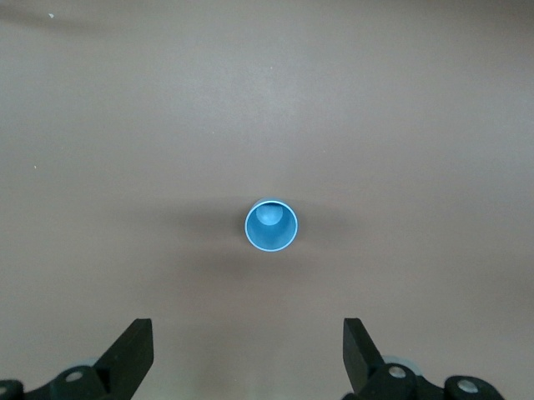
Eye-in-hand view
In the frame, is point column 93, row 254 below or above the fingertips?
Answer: above
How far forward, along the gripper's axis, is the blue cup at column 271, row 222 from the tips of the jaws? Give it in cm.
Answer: 41.7 centimeters
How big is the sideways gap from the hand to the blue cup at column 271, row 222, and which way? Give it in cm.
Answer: 1.3 centimeters right
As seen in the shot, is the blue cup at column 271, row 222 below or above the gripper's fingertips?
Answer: above
